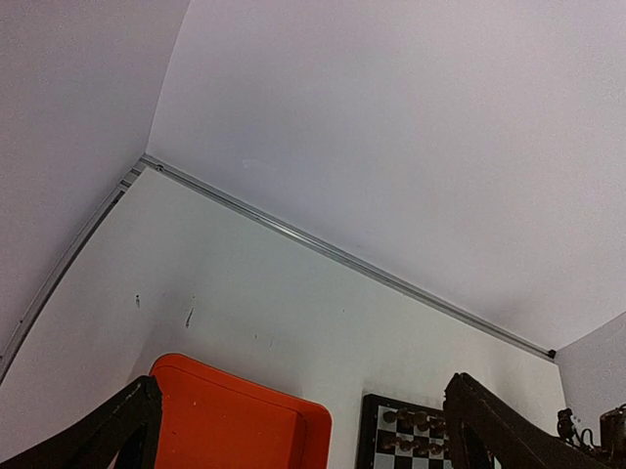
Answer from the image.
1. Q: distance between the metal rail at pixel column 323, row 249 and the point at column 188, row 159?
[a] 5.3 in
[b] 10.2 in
b
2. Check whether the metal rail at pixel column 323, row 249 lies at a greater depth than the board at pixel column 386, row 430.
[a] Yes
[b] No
a
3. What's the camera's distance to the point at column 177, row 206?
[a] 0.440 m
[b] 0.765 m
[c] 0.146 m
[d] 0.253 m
a
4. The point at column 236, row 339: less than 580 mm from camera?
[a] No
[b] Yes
b
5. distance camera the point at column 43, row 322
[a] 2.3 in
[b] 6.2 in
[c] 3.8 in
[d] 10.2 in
d
